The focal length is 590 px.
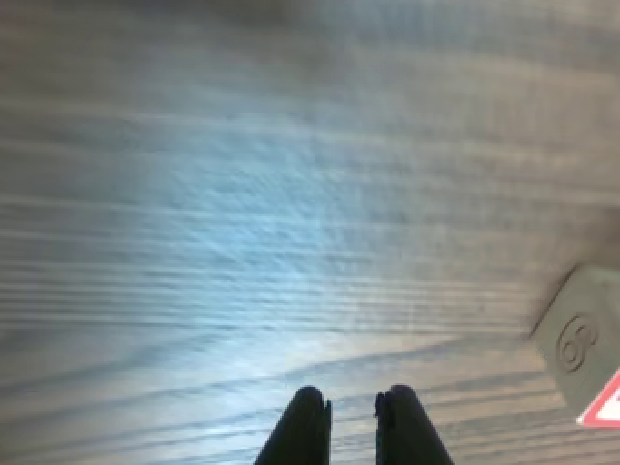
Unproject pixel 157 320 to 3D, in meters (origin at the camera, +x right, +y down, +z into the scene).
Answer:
(-0.038, 0.022, 0.152)

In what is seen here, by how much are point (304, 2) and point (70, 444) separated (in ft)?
0.470

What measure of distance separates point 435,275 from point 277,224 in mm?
45

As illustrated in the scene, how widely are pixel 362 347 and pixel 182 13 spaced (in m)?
0.101

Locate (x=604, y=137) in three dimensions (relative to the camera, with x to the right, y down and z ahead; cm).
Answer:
(6.8, -2.2, 13.2)

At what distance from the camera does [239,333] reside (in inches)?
6.21

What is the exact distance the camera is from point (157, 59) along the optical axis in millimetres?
112

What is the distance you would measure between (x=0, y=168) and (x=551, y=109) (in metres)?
0.117

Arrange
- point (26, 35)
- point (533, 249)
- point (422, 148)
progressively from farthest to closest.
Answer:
point (533, 249), point (422, 148), point (26, 35)

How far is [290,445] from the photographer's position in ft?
0.243

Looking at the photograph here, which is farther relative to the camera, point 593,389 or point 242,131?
point 593,389

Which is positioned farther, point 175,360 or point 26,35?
point 175,360

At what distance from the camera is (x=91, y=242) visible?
0.445ft

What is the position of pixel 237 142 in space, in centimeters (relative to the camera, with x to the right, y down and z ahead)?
(-1.5, -1.9, 12.4)

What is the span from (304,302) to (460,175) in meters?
0.052

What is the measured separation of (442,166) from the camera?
133mm

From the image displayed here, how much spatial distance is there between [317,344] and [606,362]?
0.242 feet

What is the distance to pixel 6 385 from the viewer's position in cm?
16.1

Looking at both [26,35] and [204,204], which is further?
[204,204]

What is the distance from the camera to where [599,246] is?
0.153m

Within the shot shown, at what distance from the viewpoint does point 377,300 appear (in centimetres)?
15.6

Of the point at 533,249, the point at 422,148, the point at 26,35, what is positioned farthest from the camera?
the point at 533,249

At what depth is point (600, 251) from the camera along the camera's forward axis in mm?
154
